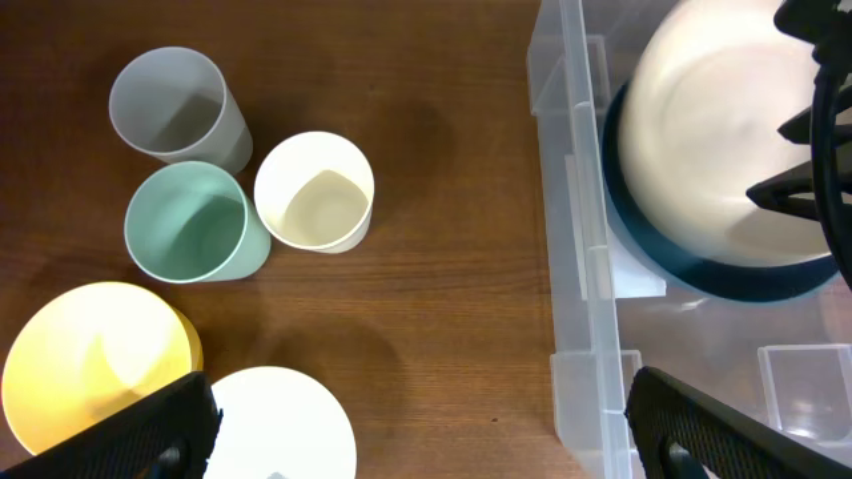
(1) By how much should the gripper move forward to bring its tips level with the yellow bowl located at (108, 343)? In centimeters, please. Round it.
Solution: 19
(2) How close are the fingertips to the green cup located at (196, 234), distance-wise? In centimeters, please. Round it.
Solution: 30
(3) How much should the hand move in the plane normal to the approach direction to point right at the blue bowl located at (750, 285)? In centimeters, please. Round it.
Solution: 24 right / 9 down
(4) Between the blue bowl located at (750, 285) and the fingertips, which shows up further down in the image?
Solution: the fingertips
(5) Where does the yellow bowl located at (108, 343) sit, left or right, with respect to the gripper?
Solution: left
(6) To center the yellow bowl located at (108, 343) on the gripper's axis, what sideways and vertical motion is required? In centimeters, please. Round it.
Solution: 24 left / 14 down
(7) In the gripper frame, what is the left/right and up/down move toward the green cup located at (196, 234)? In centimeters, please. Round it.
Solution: 18 left / 7 down
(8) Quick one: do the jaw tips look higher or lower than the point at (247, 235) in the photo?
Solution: lower
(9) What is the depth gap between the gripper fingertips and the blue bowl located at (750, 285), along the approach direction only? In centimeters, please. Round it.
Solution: 20
